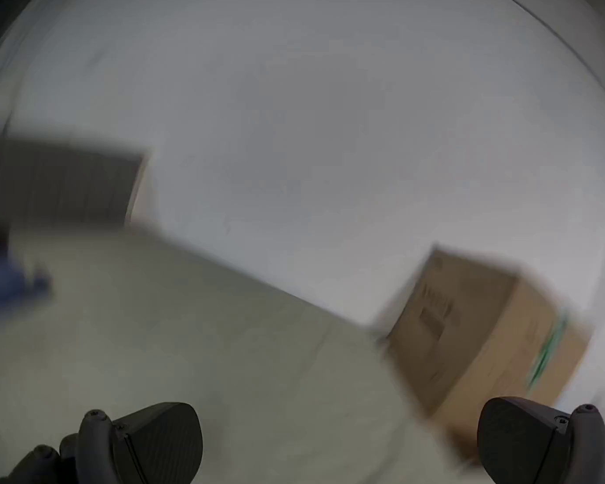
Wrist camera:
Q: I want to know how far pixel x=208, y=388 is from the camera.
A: Approximately 37.9 centimeters.
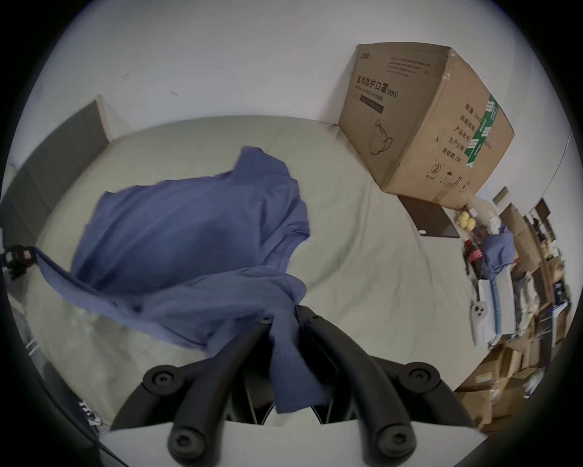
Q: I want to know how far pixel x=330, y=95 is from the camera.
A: Approximately 69.5 centimeters.
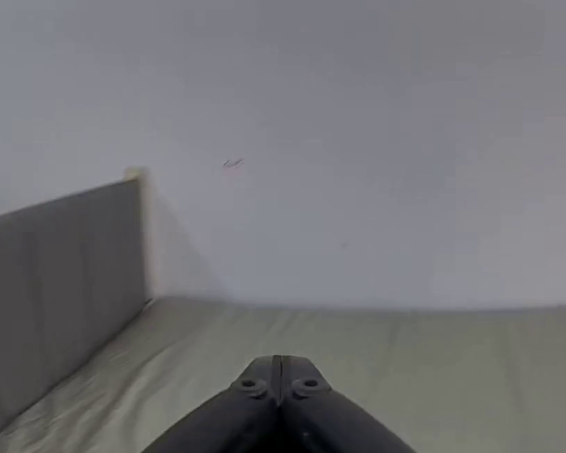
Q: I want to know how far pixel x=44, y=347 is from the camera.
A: Approximately 66.0 centimeters.
